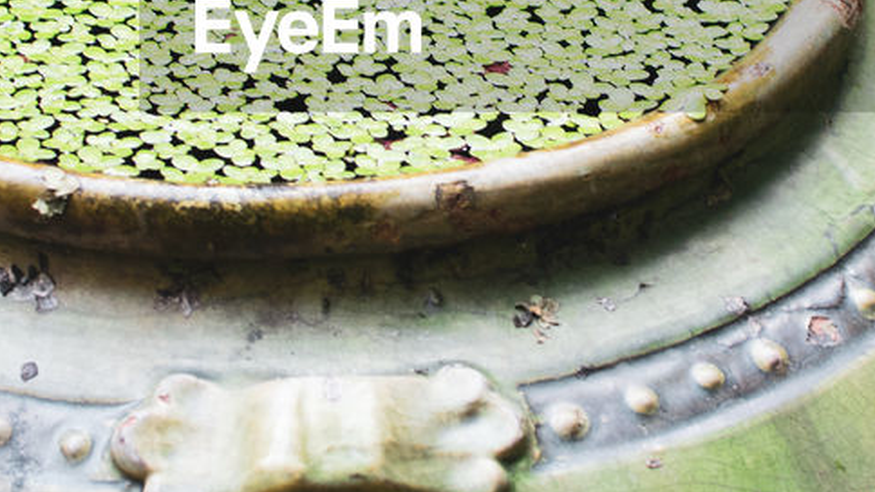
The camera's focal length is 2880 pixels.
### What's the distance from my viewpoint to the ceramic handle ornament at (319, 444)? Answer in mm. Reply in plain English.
The scene depth at the ceramic handle ornament at (319, 444) is 862 millimetres.

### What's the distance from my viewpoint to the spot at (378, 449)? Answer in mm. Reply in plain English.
The scene depth at the spot at (378, 449) is 862 millimetres.

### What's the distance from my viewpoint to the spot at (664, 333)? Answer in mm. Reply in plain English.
The scene depth at the spot at (664, 333) is 912 millimetres.

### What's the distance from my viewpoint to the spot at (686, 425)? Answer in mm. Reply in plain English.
The scene depth at the spot at (686, 425) is 898 millimetres.

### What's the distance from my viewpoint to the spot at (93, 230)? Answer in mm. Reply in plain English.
The scene depth at the spot at (93, 230) is 881 millimetres.

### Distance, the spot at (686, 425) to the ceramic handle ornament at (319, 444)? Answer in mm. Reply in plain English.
Taking depth into account, the spot at (686, 425) and the ceramic handle ornament at (319, 444) are 118 millimetres apart.

